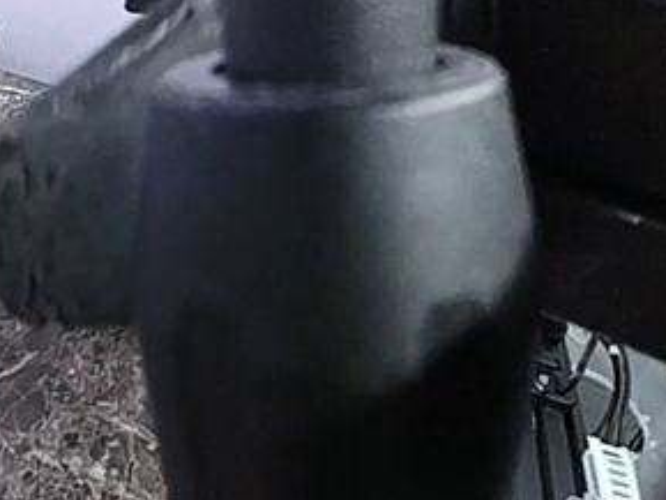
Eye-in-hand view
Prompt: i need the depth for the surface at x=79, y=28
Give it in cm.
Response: about 80.1cm

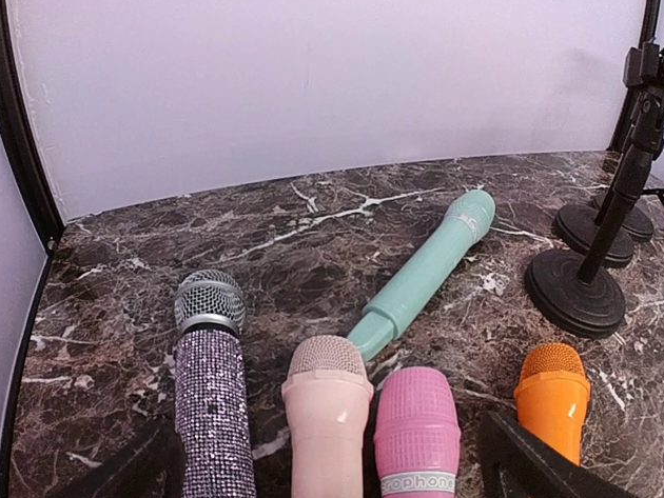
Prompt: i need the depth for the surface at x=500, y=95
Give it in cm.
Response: about 51.7cm

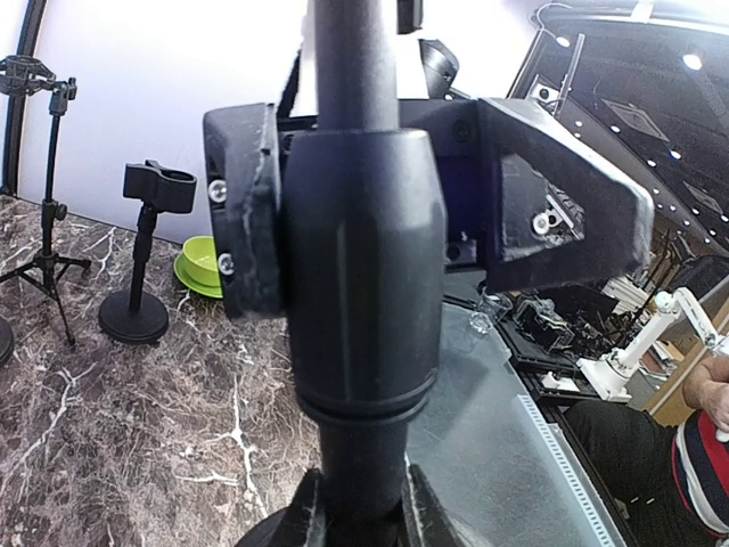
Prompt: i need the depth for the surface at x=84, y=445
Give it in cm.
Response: about 32.5cm

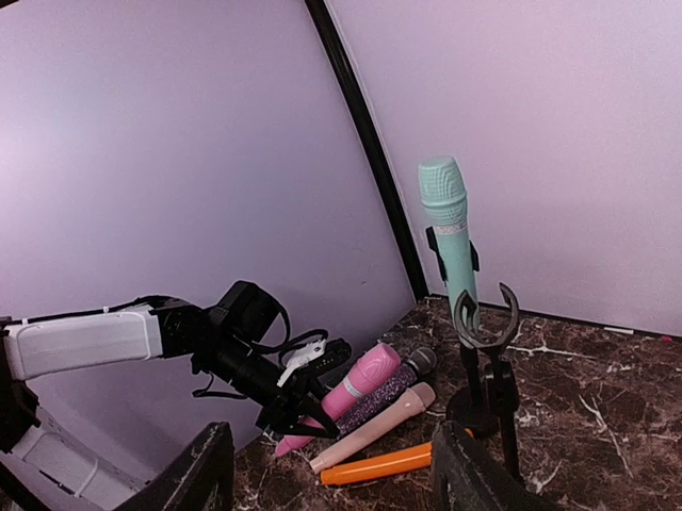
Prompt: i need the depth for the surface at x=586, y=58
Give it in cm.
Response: about 38.4cm

